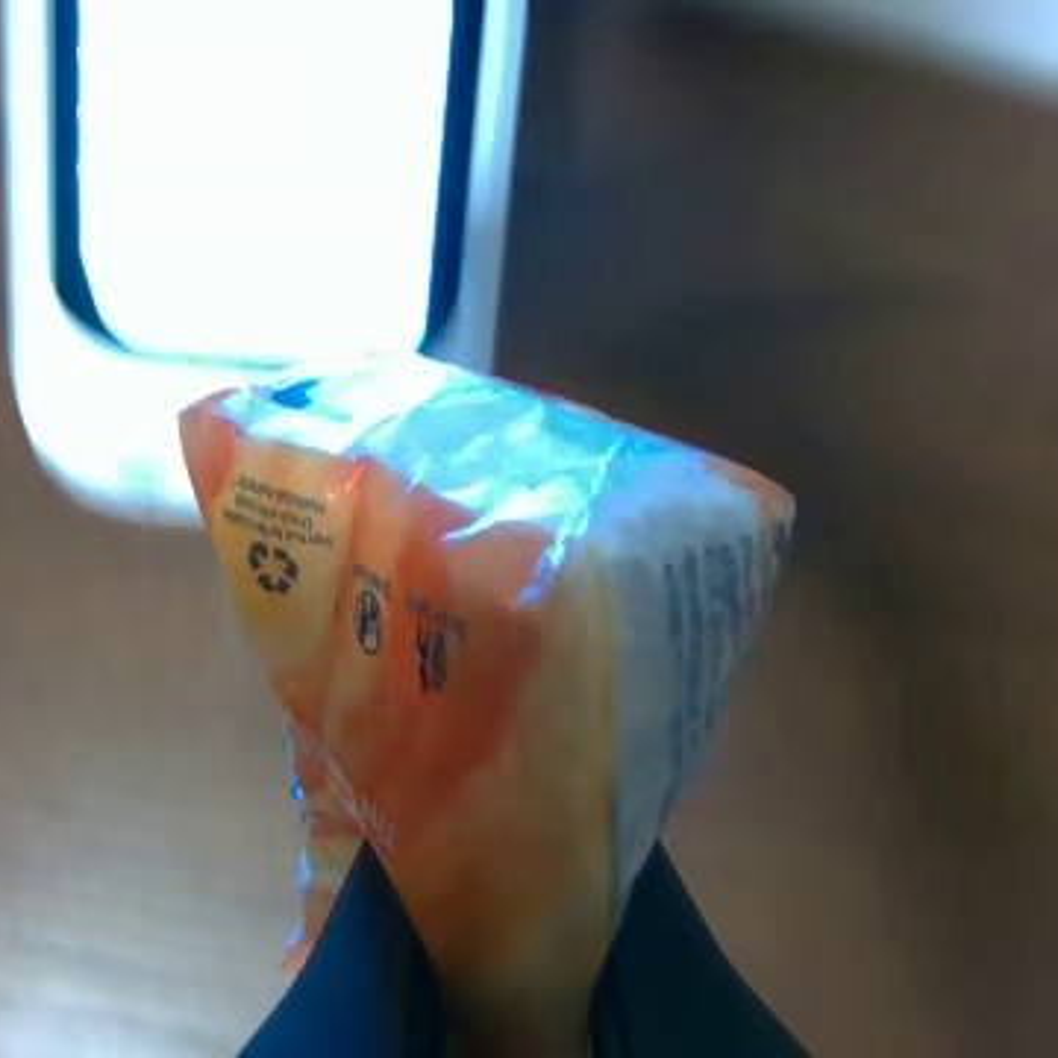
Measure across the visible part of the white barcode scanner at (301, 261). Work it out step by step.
Actual size: about 8.9 cm
Edges: (10, 261), (501, 261)
Apparent size = 501 - 10 = 491 px
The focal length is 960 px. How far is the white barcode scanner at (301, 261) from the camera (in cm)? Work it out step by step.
Depth = focal length * actual size / apparent size = 960 * 8.9 / 491 = 17.4 cm
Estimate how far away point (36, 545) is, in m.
0.234
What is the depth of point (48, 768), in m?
0.230
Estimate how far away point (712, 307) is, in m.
0.263
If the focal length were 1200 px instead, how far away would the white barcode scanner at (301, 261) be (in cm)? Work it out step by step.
Depth = focal length * actual size / apparent size = 1200 * 8.9 / 491 = 21.8 cm
